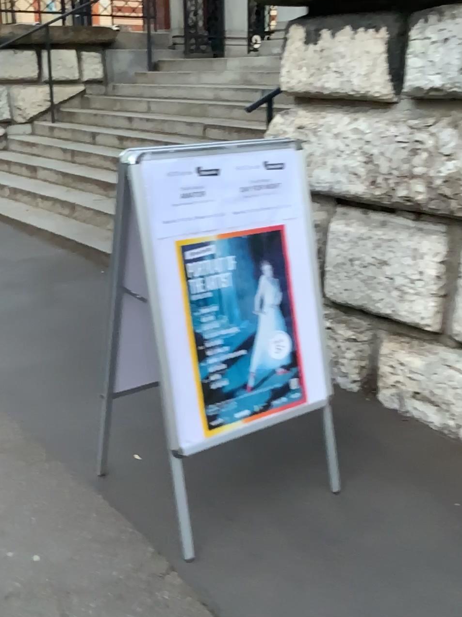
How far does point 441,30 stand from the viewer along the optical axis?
282 cm

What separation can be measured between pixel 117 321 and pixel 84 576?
755 mm

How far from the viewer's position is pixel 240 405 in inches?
94.3

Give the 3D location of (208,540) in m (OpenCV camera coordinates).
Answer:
(-0.07, 0.70, 2.38)

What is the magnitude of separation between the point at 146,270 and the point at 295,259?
1.66ft

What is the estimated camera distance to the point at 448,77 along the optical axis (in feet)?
9.19

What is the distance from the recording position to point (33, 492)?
2.61m

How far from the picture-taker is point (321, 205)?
3.45 meters

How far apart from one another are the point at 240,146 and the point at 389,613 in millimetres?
1400

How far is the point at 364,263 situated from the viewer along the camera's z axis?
3.27 metres

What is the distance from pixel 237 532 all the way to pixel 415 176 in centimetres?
151

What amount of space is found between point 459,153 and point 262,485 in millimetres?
1393

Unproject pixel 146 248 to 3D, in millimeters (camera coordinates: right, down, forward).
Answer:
(-235, -166, 2156)

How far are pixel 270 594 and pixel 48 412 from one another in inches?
54.9

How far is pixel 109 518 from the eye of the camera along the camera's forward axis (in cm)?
248

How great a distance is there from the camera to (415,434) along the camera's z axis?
3029 mm

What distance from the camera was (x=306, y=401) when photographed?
8.25 ft

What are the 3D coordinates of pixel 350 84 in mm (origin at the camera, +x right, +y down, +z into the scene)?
(497, -932, 3205)
